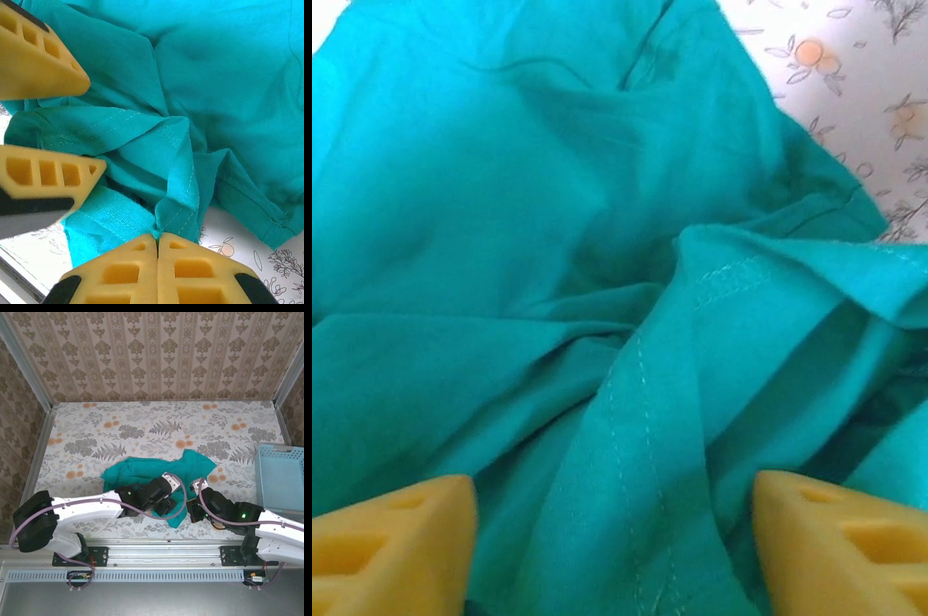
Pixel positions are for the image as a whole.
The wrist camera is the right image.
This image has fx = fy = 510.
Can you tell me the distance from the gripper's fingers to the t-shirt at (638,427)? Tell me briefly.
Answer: Looks like 1.4 centimeters.
